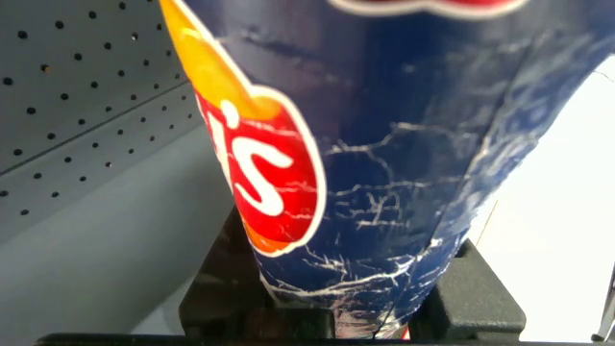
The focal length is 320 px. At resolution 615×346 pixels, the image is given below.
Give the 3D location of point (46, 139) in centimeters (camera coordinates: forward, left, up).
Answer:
(25.6, 21.5, 3.0)

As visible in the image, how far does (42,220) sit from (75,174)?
0.048 m

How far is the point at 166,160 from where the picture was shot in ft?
1.120

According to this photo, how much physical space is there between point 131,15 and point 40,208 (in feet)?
0.603

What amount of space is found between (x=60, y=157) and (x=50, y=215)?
0.183 feet

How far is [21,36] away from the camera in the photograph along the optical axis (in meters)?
0.221

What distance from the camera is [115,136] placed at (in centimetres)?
30.0

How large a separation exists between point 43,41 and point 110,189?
0.455 ft

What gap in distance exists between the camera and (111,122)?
0.956 feet

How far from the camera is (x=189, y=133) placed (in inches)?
14.46

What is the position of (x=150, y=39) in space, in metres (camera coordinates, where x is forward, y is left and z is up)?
(0.287, 0.145, 0.126)

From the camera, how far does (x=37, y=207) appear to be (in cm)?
26.9

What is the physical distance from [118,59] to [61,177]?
0.116 m

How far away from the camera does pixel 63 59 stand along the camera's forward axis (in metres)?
0.242

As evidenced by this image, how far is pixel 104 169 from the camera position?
303mm

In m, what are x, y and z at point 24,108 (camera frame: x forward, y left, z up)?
(0.236, 0.215, 0.052)

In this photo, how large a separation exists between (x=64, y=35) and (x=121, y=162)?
4.83 inches

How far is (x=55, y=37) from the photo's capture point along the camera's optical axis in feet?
0.762
